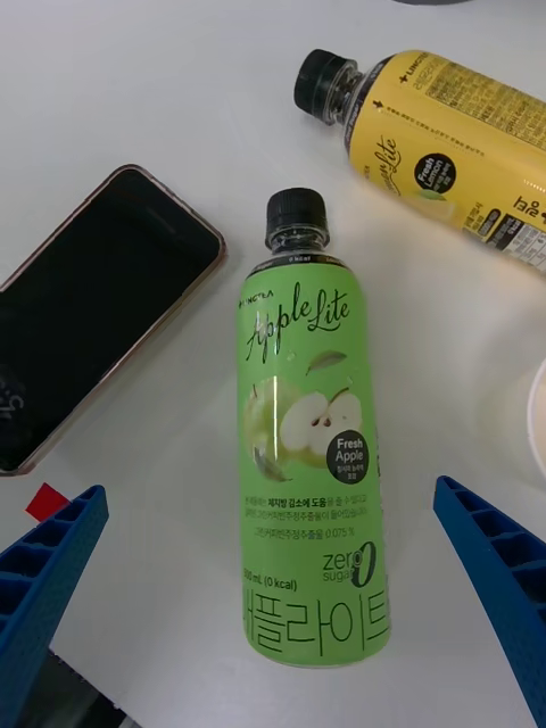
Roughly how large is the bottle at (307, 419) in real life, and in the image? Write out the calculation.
Physical size ≈ 20.4 cm
Opposite edges: (297, 189), (318, 667)
Size in pixels = √((318 − 297)² + (667 − 189)²) = 478 px
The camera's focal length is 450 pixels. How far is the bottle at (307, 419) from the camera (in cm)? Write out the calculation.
Depth = focal length × physical size / size in pixels = 450 × 20.4 / 478 = 19.2 cm
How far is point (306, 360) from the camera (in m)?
0.183
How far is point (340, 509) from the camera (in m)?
0.173
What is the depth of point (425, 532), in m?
0.226
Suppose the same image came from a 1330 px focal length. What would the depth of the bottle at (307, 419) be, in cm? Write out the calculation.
Depth = focal length × physical size / size in pixels = 1330 × 20.4 / 478 = 56.8 cm
